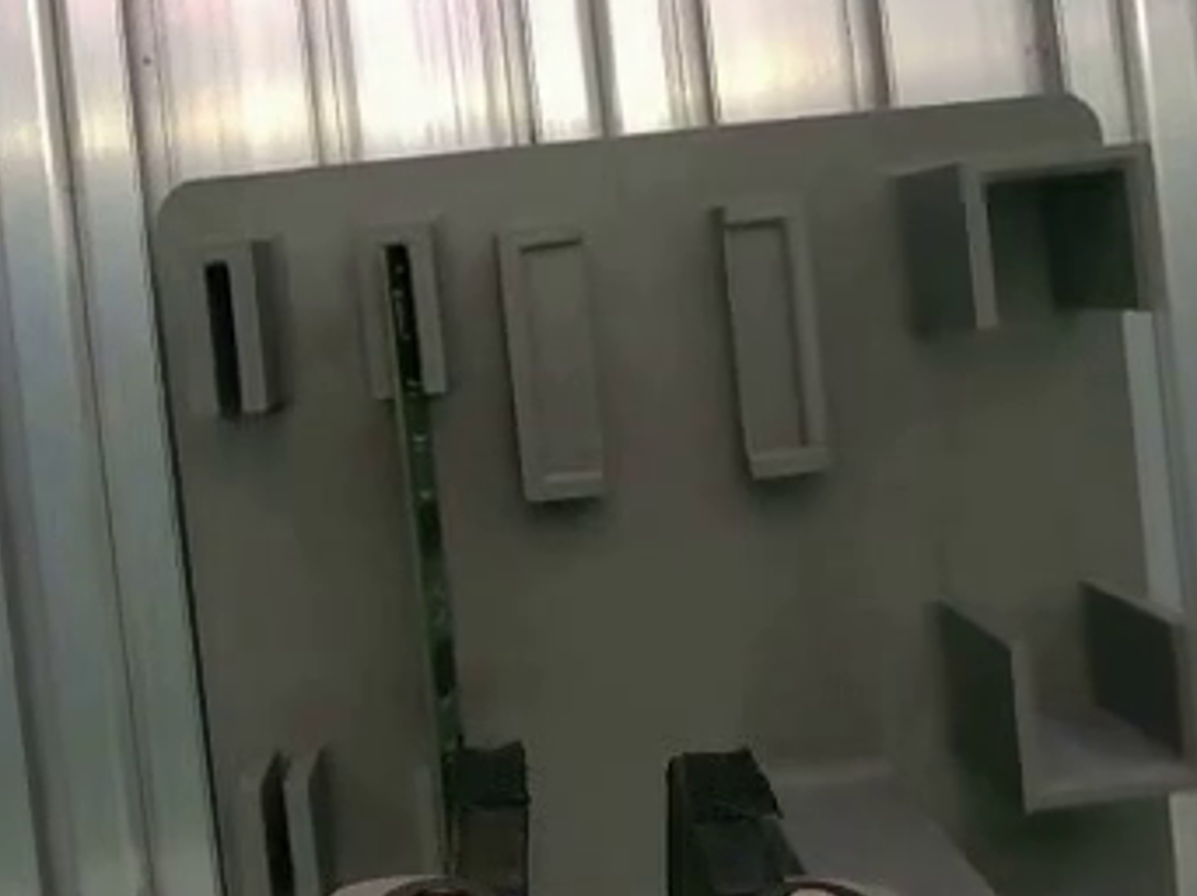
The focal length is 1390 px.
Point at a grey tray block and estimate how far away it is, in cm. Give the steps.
Location: (701, 607)
Edges: (199, 648), (1143, 552)
Span in the image = sqrt((1143 - 199)^2 + (648 - 552)^2) = 949 px
Actual span ≈ 20.6 cm
Depth = focal length * actual span / span in the image = 1390 * 20.6 / 949 = 30.2 cm
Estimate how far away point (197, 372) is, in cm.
27.9
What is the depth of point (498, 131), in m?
0.31
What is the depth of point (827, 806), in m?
0.28
